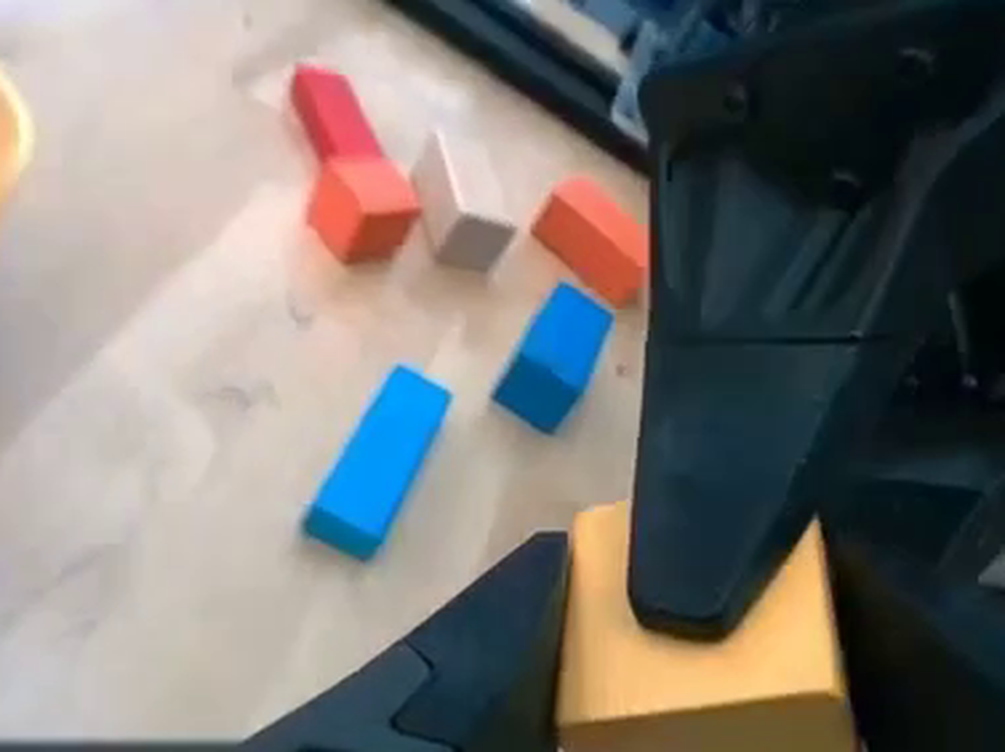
Would you say the light-blue cube at (x=547, y=374) is wider than 0.012 m? Yes
Before I do anything, I need to know how wide the orange cube at (x=363, y=209) is. [m] Round it. 0.04 m
0.05 m wide hole, the light blue cube at (x=363, y=492) pass or not Yes
